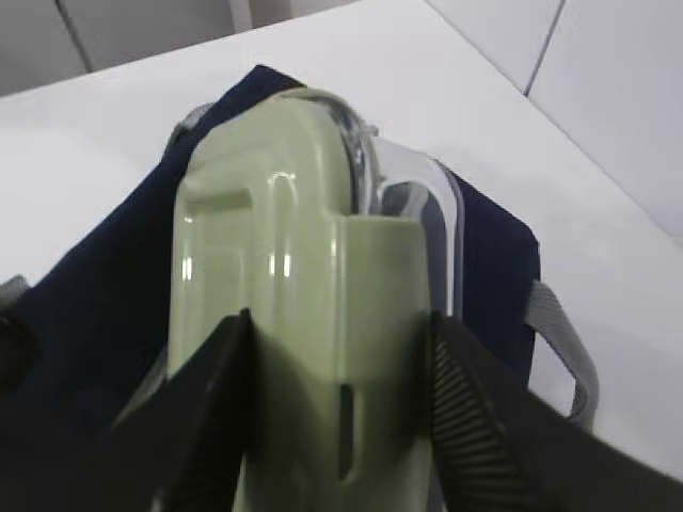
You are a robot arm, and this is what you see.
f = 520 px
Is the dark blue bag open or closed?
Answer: open
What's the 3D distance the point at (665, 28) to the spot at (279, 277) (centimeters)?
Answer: The point at (665, 28) and the spot at (279, 277) are 41.3 cm apart.
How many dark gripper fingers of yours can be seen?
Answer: two
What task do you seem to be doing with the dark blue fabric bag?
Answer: packing or unpacking a container
